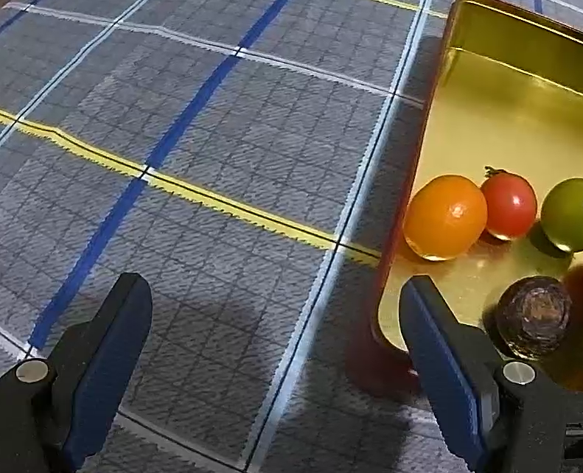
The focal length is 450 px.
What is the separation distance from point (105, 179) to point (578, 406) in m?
0.22

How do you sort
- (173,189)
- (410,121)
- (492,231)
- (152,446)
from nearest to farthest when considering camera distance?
1. (152,446)
2. (492,231)
3. (173,189)
4. (410,121)

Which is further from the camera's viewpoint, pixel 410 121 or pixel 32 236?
pixel 410 121

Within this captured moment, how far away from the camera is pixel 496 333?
0.18m

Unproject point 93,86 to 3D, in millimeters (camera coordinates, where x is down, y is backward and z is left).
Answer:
(-90, -251, 124)

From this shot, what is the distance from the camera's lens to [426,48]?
0.924 feet

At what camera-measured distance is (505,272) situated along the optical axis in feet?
0.65

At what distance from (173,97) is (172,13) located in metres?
0.09

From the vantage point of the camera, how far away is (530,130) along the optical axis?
244mm

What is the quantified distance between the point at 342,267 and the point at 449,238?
4.9 cm

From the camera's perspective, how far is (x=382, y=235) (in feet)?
0.68

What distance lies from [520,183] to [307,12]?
0.20m

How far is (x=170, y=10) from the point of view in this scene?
29.4 centimetres

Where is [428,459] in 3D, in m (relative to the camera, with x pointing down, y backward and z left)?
(0.089, -0.157, -0.053)

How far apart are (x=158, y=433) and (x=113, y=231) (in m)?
0.10

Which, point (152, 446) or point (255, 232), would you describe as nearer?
point (152, 446)

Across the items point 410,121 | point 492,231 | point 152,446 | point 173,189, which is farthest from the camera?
point 410,121

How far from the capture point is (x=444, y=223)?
0.586 ft

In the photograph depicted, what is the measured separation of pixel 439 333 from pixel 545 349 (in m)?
0.10

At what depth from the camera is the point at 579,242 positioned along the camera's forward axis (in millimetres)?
185

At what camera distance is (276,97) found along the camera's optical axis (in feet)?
0.82

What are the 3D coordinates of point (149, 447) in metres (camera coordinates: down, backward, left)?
(0.084, -0.156, 0.053)

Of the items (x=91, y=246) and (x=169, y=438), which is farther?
(x=91, y=246)
